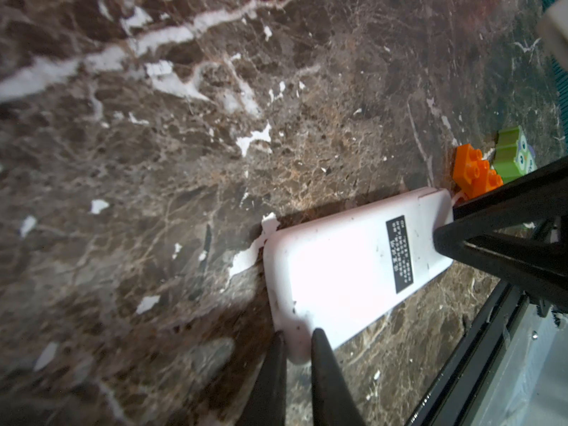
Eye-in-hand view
(1) For the log: distance between the spot at (427, 235) and the remote control at pixel (347, 265)?
Solution: roughly 6.7 centimetres
(2) How far is the green owl toy at pixel (515, 154) from where the picture was taken?
Solution: roughly 22.7 centimetres
(3) please estimate depth for the spot at (167, 37)
Solution: roughly 9.1 centimetres
(4) Figure out whether the remote control at pixel (347, 265) or the spot at (110, 286) is nearer the camera.
Solution: the spot at (110, 286)
(5) Say the depth of the spot at (38, 43).
Solution: roughly 7.4 centimetres
